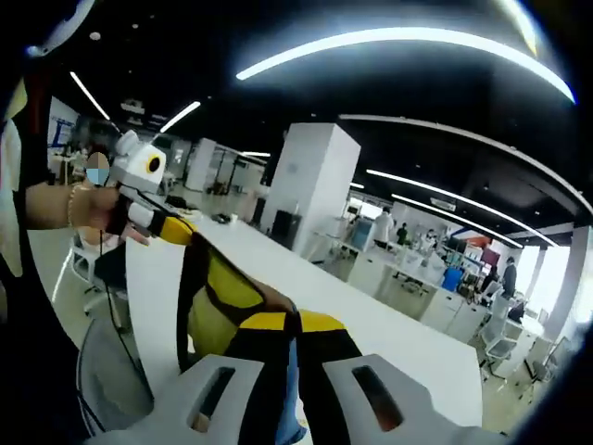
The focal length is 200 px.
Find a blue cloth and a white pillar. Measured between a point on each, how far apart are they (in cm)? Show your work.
Blue cloth: pixel (454, 273), depth ≈ 172.4 cm
White pillar: pixel (309, 187), depth ≈ 307.1 cm
Difference in the image plane ≈ 206.0 cm
Depth difference = 307.1 − 172.4 = 134.7 cm
Straight-line distance = √(difference in the image plane² + depth difference²) = √(206.0² + 134.7²) = 246.1 cm
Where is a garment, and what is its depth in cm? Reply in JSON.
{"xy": [384, 222], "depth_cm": 415.0}
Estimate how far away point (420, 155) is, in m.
3.084
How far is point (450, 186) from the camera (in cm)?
369.0
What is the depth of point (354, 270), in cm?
246.5
